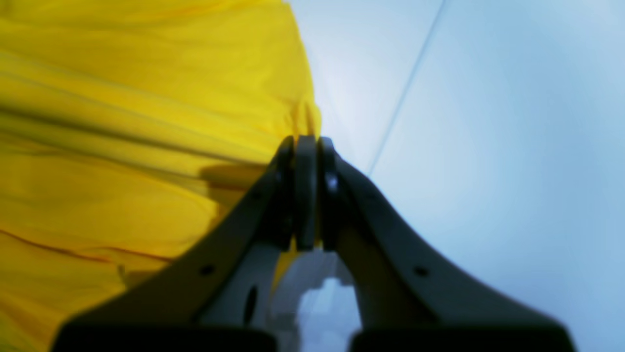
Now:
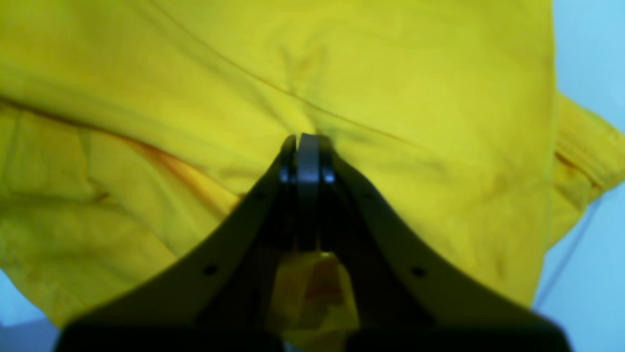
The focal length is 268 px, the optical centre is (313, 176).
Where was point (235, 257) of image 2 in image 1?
on the gripper
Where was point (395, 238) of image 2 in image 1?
on the gripper
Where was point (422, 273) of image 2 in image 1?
on the gripper
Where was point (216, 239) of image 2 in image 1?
on the gripper
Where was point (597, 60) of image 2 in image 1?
hidden
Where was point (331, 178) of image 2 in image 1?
on the gripper
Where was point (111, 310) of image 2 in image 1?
on the gripper
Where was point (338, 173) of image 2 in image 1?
on the gripper
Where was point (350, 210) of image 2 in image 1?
on the gripper
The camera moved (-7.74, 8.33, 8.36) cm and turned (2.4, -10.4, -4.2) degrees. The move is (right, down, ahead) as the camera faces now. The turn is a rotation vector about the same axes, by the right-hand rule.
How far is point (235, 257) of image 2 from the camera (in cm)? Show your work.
Same point in image 1: it moves with the camera, so can't triangulate
Estimated depth ≈ 6.1 cm
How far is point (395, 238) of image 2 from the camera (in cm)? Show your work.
Same point in image 1: it moves with the camera, so can't triangulate
Estimated depth ≈ 6.6 cm
